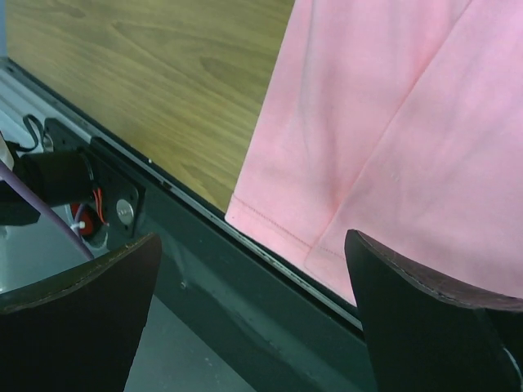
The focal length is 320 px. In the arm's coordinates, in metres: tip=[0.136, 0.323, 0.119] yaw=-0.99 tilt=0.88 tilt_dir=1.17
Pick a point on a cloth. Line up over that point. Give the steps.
Cloth: at (387, 136)
Spot straight below the gripper: (329, 206)
Gap right in the picture: about 0.036 m
Gap up in the picture: about 0.046 m
Picture right, in the arm's axes = (cos(yaw), sin(yaw)) = (cos(-0.99), sin(-0.99)) = (0.549, -0.836)
Picture up, in the arm's axes = (-sin(yaw), cos(yaw)) = (0.836, 0.549)
Move = gap right * picture right + gap up * picture up = 0.036 * (0.549, -0.836) + 0.046 * (0.836, 0.549) = (0.058, -0.005) m
Goal = tip + move = (0.136, 0.323) + (0.058, -0.005) = (0.194, 0.318) m
Distance to move = sqrt(0.058^2 + (-0.005)^2) = 0.058 m
Lined up before the move (within 0.02 m)? 0.058 >= 0.02, so no
